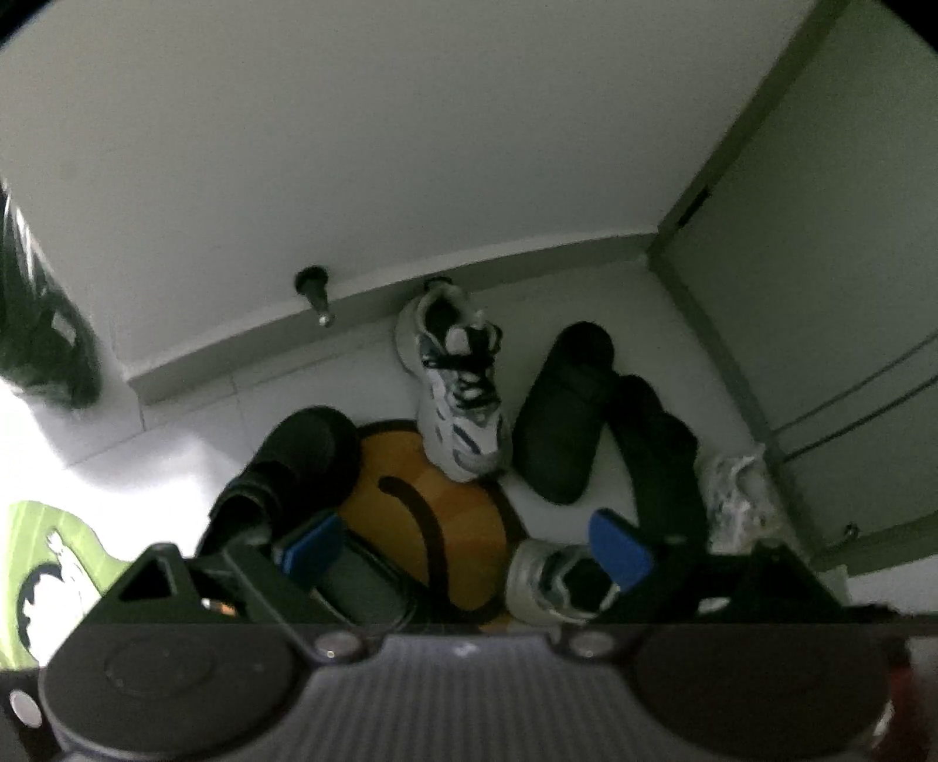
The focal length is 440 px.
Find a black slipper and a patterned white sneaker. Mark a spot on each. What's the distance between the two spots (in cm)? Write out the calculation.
Black slipper: pixel (558, 424), depth ≈ 54.6 cm
Patterned white sneaker: pixel (447, 342), depth ≈ 46.6 cm
Offset across the image ≈ 16.5 cm
Depth offset = 54.6 − 46.6 = 8.0 cm
Straight-line distance = √(offset across the image² + depth offset²) = √(16.5² + 8.0²) = 18.3 cm
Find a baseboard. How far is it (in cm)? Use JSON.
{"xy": [285, 326], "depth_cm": 50.4}
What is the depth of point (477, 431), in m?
0.49
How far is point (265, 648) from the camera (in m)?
0.06
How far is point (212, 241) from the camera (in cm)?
34.7
